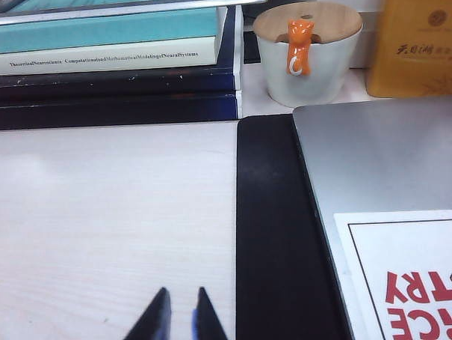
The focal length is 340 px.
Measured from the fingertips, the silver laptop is 0.21 m away.
